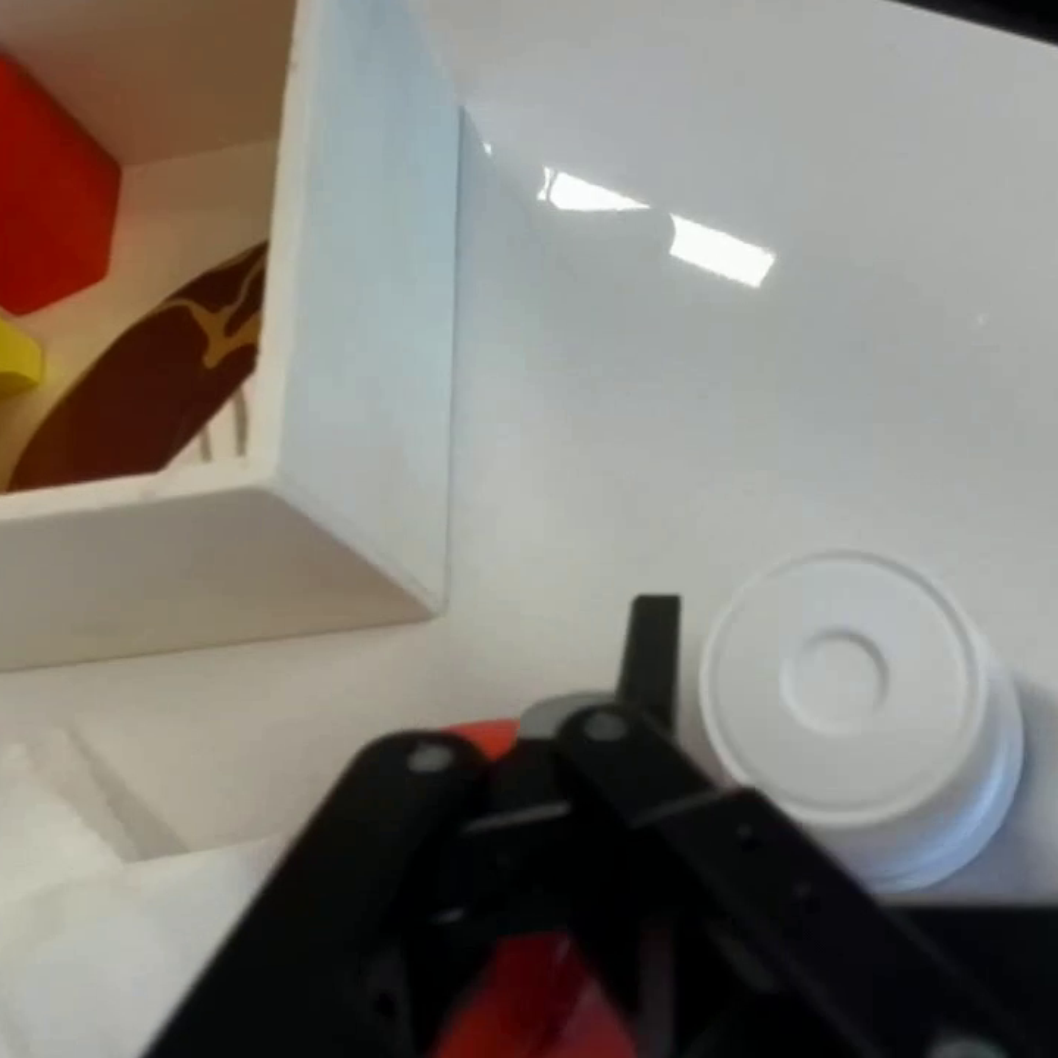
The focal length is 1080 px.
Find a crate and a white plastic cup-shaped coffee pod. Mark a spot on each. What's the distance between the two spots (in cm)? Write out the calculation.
Crate: at (315, 90), depth ≈ 18.1 cm
White plastic cup-shaped coffee pod: at (857, 695), depth ≈ 15.0 cm
Offset across the image ≈ 13.0 cm
Depth offset = 18.1 − 15.0 = 3.1 cm
Total distance = √(offset across the image² + depth offset²) = √(13.0² + 3.1²) = 13.4 cm
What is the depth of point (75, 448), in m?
0.224
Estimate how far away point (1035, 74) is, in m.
0.232
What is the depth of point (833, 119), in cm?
23.7
